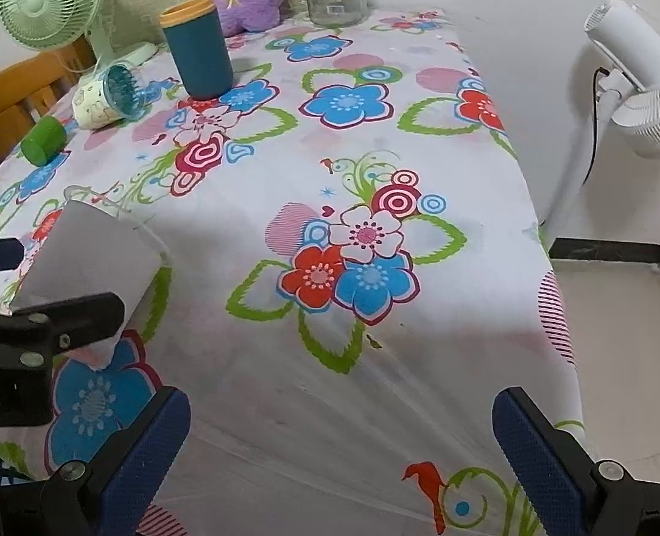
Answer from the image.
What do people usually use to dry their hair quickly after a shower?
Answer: A hair dryer
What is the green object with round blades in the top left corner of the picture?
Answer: A fan
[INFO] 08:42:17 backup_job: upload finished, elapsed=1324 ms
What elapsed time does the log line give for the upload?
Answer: The log line gives an elapsed time of 1324 ms.
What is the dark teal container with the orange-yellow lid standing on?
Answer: The table with a floral cloth
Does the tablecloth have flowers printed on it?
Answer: Yes, it does
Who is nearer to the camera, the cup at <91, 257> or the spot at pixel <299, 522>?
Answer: The spot at pixel <299, 522>
